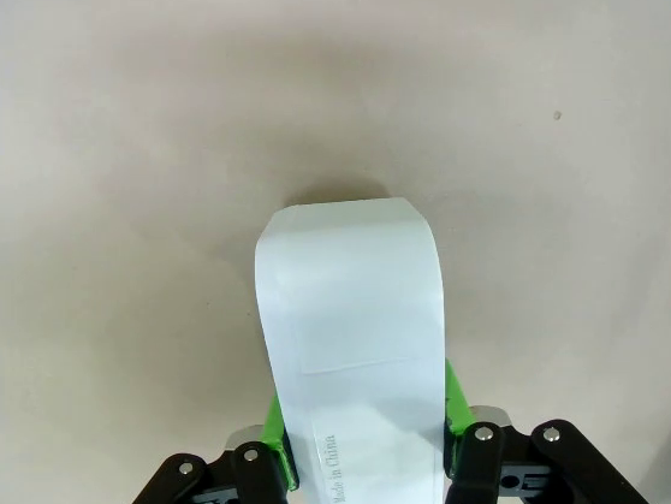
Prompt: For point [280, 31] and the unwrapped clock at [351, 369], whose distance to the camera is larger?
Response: Point [280, 31]

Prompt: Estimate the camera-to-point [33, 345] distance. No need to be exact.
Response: ~181 mm

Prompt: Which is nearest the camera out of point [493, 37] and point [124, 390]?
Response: Point [493, 37]

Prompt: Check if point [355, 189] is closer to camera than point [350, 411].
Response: No

